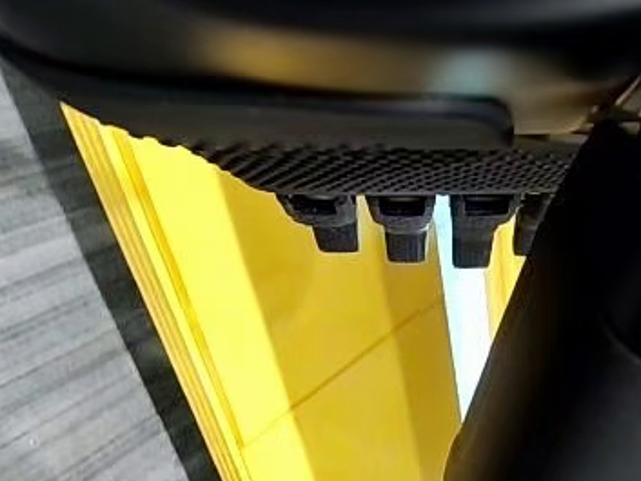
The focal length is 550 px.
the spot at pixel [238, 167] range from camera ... 97 millimeters.
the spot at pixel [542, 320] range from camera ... 59 millimeters.
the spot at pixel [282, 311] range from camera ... 711 millimeters.
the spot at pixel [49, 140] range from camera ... 713 millimeters.
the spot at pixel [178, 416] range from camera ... 855 millimeters.
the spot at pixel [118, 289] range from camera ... 778 millimeters.
